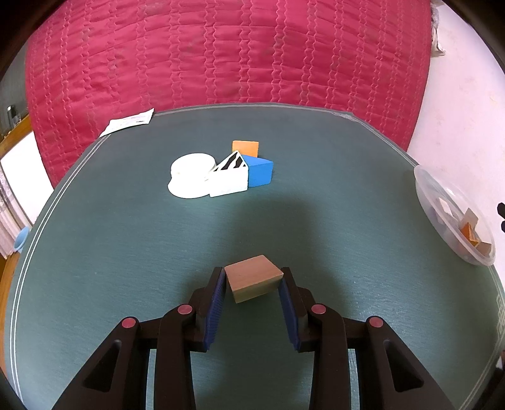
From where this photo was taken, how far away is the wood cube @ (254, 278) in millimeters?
109 millimetres
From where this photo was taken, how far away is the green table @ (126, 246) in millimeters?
152 millimetres
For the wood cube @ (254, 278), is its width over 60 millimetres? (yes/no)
no
